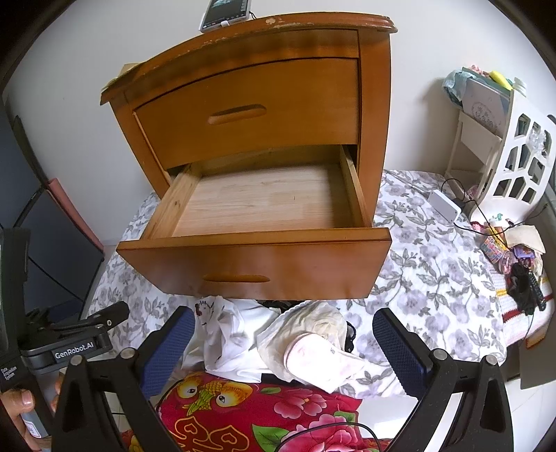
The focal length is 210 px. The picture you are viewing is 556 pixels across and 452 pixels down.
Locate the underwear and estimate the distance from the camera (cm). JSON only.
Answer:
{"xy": [313, 344], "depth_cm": 29.7}

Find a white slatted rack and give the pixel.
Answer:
(514, 163)

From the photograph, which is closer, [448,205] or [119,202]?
[448,205]

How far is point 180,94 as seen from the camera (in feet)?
0.818

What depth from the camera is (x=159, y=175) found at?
37.5 centimetres

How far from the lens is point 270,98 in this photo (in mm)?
262

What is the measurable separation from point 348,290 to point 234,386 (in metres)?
0.223

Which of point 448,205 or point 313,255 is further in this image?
point 448,205

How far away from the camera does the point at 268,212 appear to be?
1.247 feet

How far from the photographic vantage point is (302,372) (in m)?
0.276

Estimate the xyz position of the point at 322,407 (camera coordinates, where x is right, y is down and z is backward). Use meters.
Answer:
(0.057, 0.231, -0.232)

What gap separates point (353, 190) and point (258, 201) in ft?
0.605

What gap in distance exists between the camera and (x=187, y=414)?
0.637 feet

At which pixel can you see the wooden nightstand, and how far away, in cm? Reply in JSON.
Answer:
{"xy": [250, 115], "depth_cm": 28.5}

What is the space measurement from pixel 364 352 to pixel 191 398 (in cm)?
31.8

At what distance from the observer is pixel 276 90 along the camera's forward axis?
250 mm

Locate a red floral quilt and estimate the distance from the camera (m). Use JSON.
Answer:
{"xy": [264, 410], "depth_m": 0.213}

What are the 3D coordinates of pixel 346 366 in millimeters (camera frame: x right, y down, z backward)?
(110, 210, -311)

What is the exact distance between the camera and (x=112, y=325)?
0.131 metres

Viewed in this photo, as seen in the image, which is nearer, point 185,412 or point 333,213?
point 185,412

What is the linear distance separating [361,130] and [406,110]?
44.8cm
